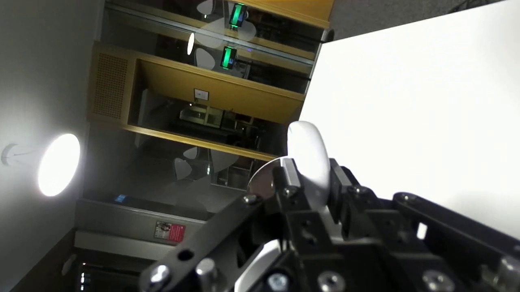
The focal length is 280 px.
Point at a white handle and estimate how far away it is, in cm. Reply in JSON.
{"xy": [310, 159], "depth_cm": 15.5}
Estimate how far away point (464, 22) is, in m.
0.417
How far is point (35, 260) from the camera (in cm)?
326.4
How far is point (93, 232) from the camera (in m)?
4.193
